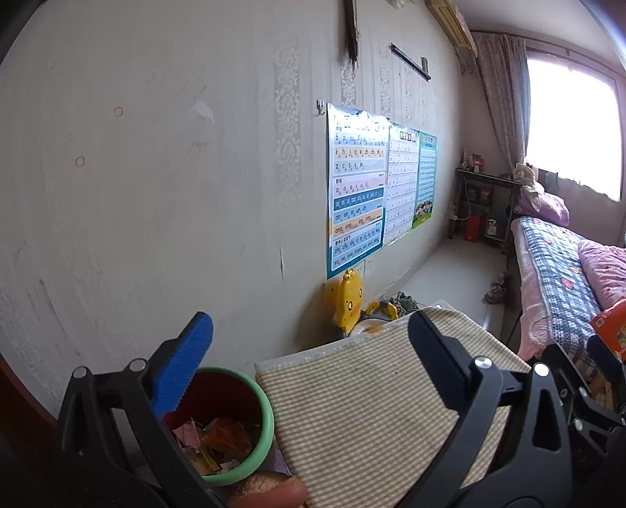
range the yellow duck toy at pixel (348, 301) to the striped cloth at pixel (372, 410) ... 501 millimetres
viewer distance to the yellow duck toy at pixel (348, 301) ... 825 millimetres
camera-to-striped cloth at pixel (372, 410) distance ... 333 millimetres
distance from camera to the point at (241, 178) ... 499 millimetres
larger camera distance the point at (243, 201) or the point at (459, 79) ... The point at (459, 79)
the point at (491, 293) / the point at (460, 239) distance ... 1096 millimetres
